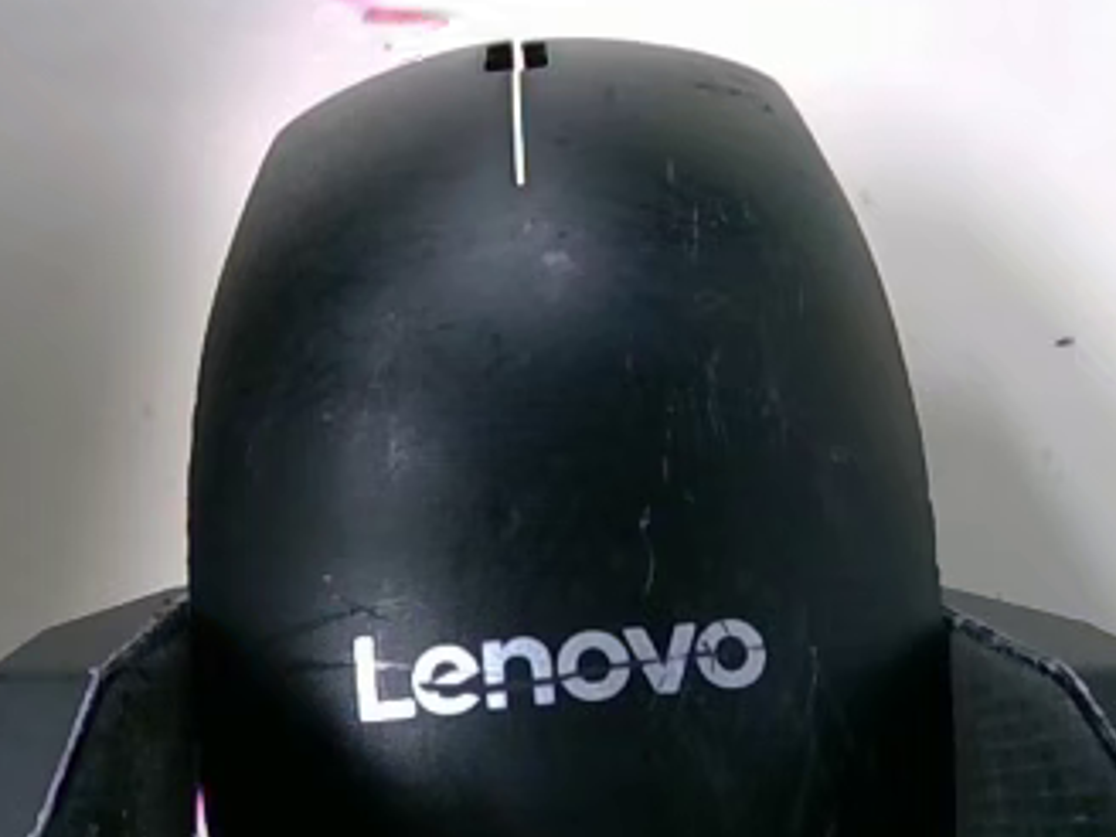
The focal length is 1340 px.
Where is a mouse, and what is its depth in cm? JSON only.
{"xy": [569, 603], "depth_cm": 8.4}
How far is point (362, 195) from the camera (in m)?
0.104
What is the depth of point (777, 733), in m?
0.083
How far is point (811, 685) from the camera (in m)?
0.084
